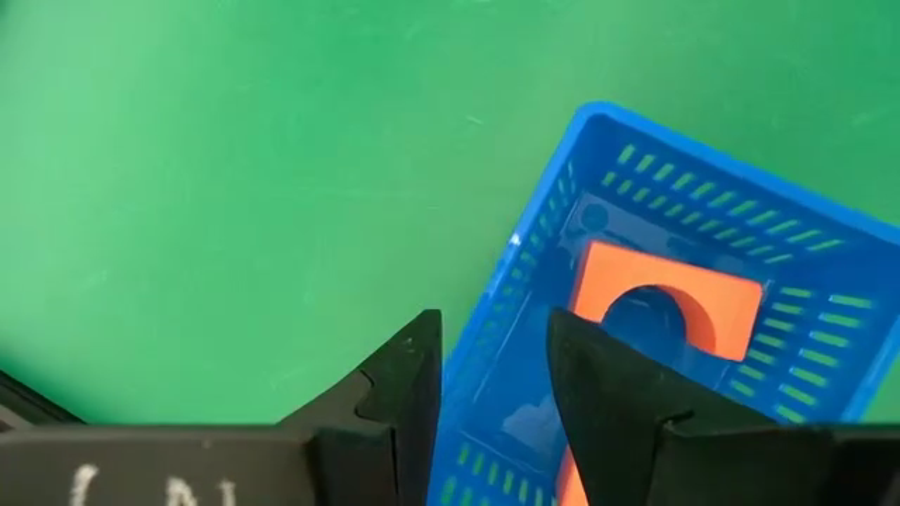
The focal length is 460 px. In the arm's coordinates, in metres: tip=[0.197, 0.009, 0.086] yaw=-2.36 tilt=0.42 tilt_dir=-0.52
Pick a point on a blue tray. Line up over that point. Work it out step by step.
Blue tray: at (816, 253)
Spot straight below the gripper: (500, 321)
Error right in the image ≈ 0.105 m
Error up in the image ≈ 0.022 m
Image right, in the arm's axes = (cos(yaw), sin(yaw)) = (cos(-2.36), sin(-2.36)) = (-0.710, -0.704)
Image up, in the arm's axes = (-sin(yaw), cos(yaw)) = (0.704, -0.710)
Move = error right × image right + error up × image up = 0.105 × (-0.710, -0.704) + 0.022 × (0.704, -0.710) = (-0.059, -0.090) m
New position = tip + move = (0.197, 0.009) + (-0.059, -0.090) = (0.138, -0.081) m
Distance to move = √((-0.059)² + (-0.090)²) = 0.108 m
Lined up before moving (within 0.02 m)? 0.108 ≥ 0.02, so no
